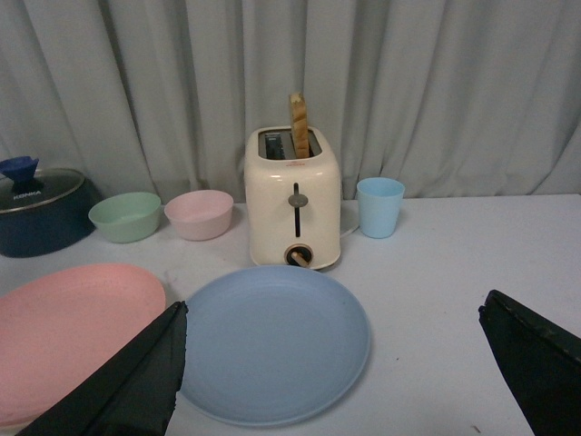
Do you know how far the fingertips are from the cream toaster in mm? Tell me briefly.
Roughly 357mm.
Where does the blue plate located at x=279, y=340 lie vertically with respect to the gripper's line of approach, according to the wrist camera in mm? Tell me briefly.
261mm down in the wrist view.
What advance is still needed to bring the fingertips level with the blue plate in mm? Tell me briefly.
221mm forward.
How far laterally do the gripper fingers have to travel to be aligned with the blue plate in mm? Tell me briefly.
22mm to the left.
